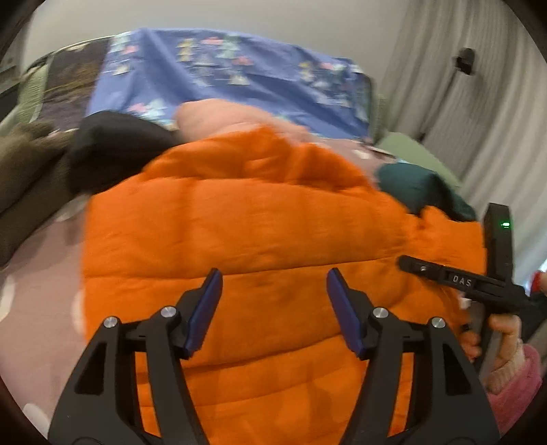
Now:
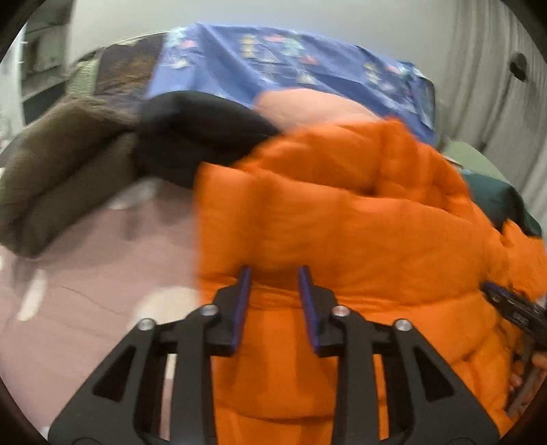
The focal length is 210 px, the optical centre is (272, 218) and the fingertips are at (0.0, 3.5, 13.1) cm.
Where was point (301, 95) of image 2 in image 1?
[205, 108]
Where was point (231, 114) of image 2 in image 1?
[137, 137]
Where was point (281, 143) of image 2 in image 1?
[157, 161]
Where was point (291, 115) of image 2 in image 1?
[192, 127]
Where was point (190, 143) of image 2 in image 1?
[106, 166]
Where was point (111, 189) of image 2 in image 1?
[56, 205]
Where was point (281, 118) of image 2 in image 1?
[183, 131]
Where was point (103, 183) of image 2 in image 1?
[49, 200]
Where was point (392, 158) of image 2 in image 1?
[255, 159]
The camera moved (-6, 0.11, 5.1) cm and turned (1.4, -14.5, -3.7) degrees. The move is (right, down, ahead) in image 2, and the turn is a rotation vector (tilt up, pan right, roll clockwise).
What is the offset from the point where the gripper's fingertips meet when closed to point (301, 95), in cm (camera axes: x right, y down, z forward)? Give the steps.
In image 1: (205, 108)
Lens distortion: too large to triangulate
Estimated depth ≈ 27.7 cm
Right of the camera ≈ 4.3 cm
Down from the camera ≈ -18.7 cm
Offset = (right, down, depth) - fingertips = (4.3, -18.7, 27.7) - (0.0, 3.5, 13.1) = (4.3, -22.2, 14.6) cm
If I closed now, would that point be between the fingertips? no
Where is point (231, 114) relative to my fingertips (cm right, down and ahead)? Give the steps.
In image 1: (137, 137)
Lens distortion: too large to triangulate
Estimated depth ≈ 17.2 cm
Right of the camera ≈ -3.8 cm
Down from the camera ≈ -9.5 cm
Offset = (right, down, depth) - fingertips = (-3.8, -9.5, 17.2) - (0.0, 3.5, 13.1) = (-3.8, -13.0, 4.1) cm
If I closed now, would that point be between the fingertips? no
